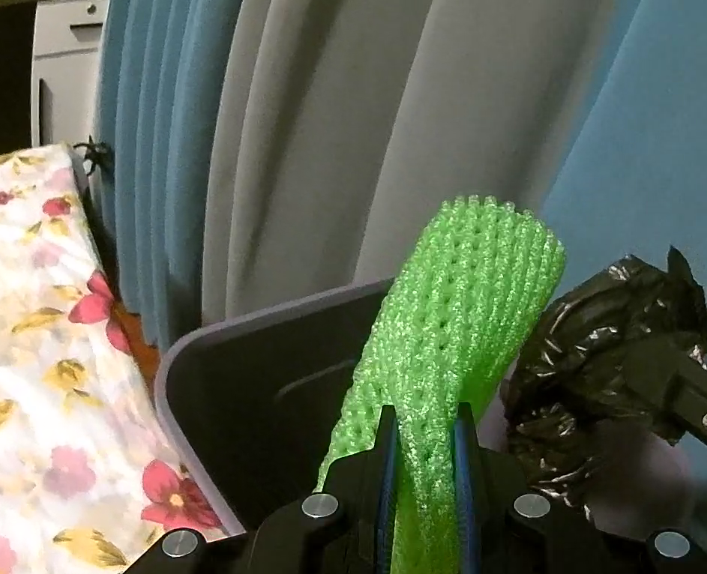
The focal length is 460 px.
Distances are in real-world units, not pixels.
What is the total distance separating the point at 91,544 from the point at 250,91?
1.087 feet

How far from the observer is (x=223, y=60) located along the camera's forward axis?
1.284ft

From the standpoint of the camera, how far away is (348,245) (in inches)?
15.85

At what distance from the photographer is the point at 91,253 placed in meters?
0.306

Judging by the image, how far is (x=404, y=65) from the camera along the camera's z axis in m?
0.309

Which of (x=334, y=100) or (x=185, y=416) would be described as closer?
(x=185, y=416)

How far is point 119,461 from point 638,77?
1.098 feet

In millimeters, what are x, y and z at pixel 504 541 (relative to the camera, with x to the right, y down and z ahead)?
(24, 43, 66)

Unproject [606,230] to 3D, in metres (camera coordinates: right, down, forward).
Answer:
(0.147, -0.035, 0.238)

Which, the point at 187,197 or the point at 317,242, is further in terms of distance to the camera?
the point at 187,197

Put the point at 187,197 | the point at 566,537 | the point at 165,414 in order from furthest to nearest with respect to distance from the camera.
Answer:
1. the point at 187,197
2. the point at 165,414
3. the point at 566,537

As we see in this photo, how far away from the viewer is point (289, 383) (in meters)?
0.276

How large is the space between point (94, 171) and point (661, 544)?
1255 millimetres

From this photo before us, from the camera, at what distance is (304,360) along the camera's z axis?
274mm

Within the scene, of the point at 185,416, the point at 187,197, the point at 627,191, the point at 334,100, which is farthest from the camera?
the point at 187,197

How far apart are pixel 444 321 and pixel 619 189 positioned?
0.178 meters

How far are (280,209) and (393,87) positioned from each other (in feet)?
0.481

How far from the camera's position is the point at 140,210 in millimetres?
769

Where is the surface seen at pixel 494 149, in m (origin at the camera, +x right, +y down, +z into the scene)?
(0.092, -0.093, 0.286)

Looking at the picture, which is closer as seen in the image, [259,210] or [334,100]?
[334,100]

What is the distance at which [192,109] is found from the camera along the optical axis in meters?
0.426

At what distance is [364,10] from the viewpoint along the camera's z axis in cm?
29.6

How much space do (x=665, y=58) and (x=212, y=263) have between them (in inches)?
18.21
